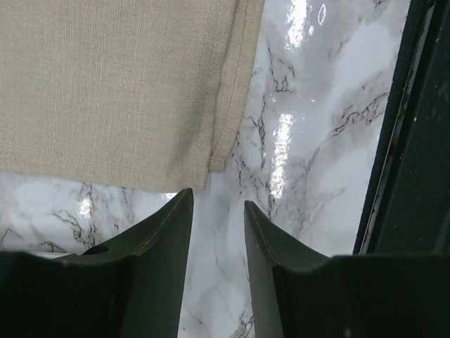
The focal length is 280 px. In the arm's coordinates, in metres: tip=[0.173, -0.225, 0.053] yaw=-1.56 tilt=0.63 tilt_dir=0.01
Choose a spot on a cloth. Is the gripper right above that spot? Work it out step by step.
Cloth: pixel (124, 93)
Spot straight below the gripper: (217, 185)
Offset right in the image ≈ -0.056 m
Offset up in the image ≈ 0.061 m
Image right, in the arm's axes = (cos(yaw), sin(yaw)) = (cos(-1.56), sin(-1.56)) = (0.011, -1.000)
Image up, in the arm's axes = (-sin(yaw), cos(yaw)) = (1.000, 0.011)
Move = offset right × image right + offset up × image up = -0.056 × (0.011, -1.000) + 0.061 × (1.000, 0.011) = (0.060, 0.057) m
Target = tip + move = (0.173, -0.225) + (0.060, 0.057) = (0.233, -0.168) m
Distance to move = √(0.060² + 0.057²) = 0.083 m
Lined up (within 0.02 m)? 0.083 ≥ 0.02, so no
